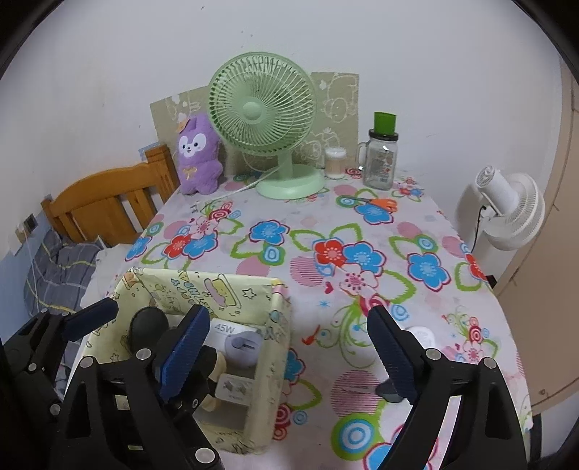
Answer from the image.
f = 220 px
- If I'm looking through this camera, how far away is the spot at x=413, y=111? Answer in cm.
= 47.2
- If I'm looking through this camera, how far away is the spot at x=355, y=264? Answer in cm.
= 33.5
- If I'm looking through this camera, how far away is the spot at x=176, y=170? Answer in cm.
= 62.6
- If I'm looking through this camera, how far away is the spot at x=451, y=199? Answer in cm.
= 64.7
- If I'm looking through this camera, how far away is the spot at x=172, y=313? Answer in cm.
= 26.7
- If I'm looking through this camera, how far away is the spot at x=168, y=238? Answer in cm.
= 42.9
